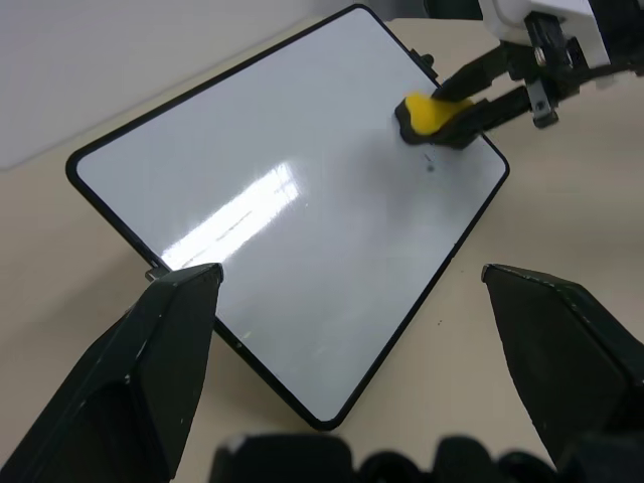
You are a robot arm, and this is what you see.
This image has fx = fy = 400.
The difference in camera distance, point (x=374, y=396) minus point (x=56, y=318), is -1.6 inches.
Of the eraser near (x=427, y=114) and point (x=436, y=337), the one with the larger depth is the eraser near (x=427, y=114).
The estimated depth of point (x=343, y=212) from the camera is 9.4 inches.
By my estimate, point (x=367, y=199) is 9.8 inches from the camera.
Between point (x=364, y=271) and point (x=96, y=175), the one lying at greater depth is point (x=364, y=271).
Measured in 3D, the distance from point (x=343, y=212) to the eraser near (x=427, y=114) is 4.2 inches.
